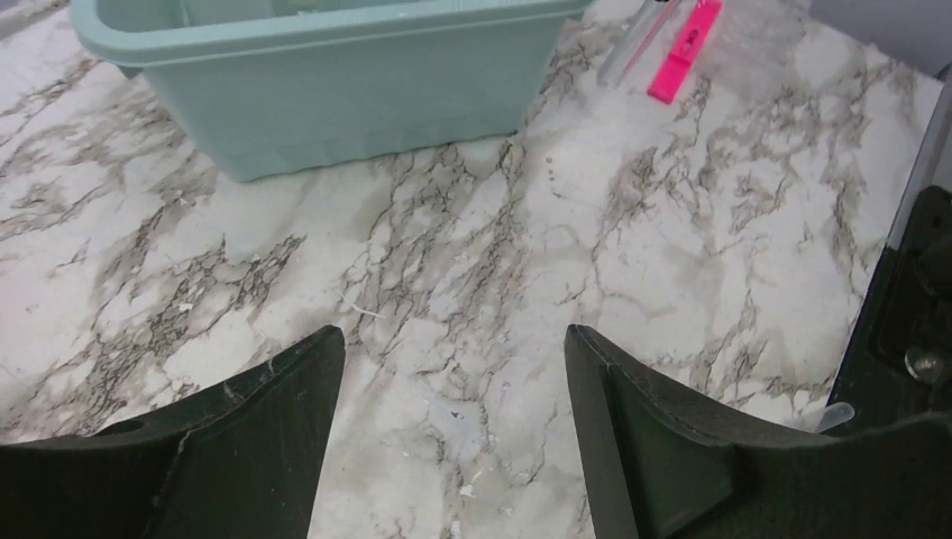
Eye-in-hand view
[request] Would the gripper still be short of the teal bin at column 299, row 83 after advancing 30 centimeters in the direction it points?
[reply] nope
[request] Which direction and how far sideways to align the fingertips with the teal bin at column 299, row 83?
[reply] 9.9 centimeters left
